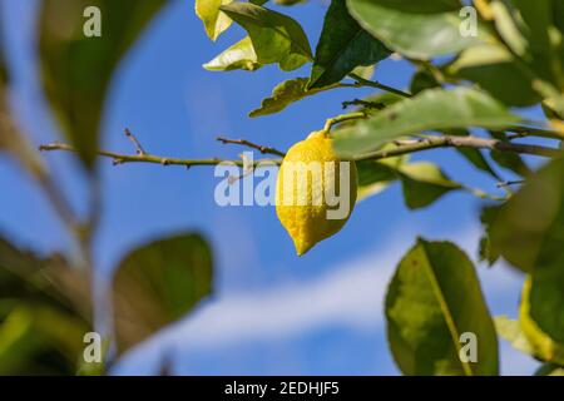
**Estimate how far from the lens the lemon at (315, 191) is. Measure in centimetres. Digits only.**
93.1

**How do the lemon at (315, 191) and the thin twig at (375, 154) compare in size? Which is bigger?**
thin twig

**please estimate depth for the thin twig at (375, 154)
Measure in centimetres. Digits only.**
100.7

**How much is the width of the lemon at (315, 191)? Measure in centimetres. Digits only.**
6.2

**What is the Euclidean distance between the thin twig at (375, 154) and the lemon at (315, 191)? Measure in centimetres. Digits only.**
9.7

